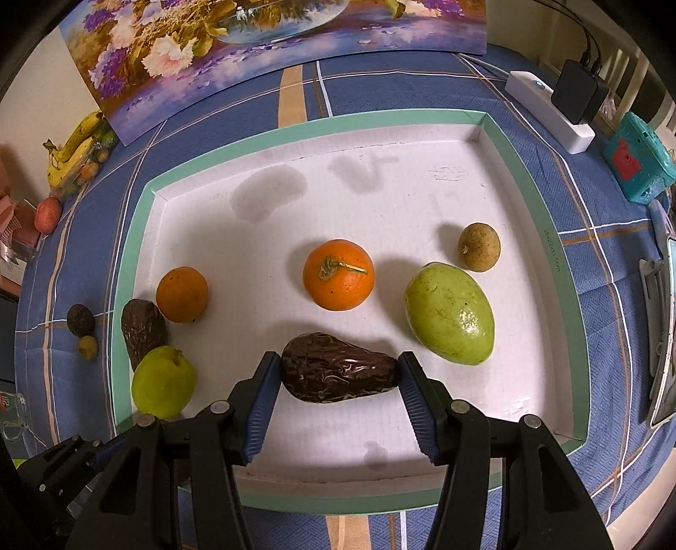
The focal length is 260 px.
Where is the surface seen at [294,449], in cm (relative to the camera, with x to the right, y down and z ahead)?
(-2.4, 8.9, 12.5)

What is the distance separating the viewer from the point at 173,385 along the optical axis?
116 millimetres

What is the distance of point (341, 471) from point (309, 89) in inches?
12.63

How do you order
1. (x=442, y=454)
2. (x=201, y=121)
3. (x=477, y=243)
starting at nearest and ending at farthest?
(x=442, y=454) → (x=477, y=243) → (x=201, y=121)

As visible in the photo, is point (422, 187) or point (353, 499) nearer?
point (353, 499)

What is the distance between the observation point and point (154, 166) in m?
0.220

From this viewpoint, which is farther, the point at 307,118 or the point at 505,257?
the point at 307,118

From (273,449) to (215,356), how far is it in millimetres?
67

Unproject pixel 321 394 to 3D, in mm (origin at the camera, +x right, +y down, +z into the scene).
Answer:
(-7, 45, 108)

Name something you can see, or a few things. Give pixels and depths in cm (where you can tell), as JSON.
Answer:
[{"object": "white power strip", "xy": [549, 110]}, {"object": "flower painting", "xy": [253, 51]}, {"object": "stem", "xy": [358, 269], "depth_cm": 11.7}, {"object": "small brown round fruit", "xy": [478, 246], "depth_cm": 11.9}]

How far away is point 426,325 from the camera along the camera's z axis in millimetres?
105

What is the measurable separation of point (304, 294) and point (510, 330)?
0.123 meters

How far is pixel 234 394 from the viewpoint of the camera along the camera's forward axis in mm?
84

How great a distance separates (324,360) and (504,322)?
0.104 m

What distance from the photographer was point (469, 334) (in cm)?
9.9

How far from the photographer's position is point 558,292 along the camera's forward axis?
110 mm

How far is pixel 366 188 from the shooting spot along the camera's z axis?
6.42 inches

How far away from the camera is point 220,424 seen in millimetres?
68
